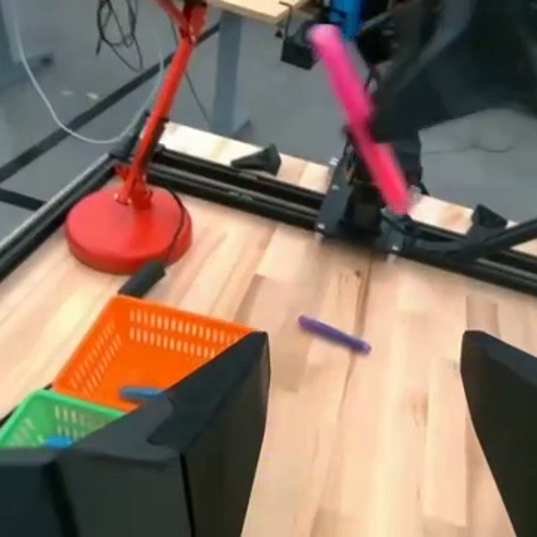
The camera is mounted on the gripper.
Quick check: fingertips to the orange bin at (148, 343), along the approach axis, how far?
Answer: Close to 34.1 cm.
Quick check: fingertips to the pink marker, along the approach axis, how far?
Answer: Close to 12.4 cm.
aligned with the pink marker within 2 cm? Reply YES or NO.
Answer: NO
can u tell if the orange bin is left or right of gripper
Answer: It's left for the orange bin.
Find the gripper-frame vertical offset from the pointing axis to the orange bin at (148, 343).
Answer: It's 18.1 cm down in the gripper's frame.
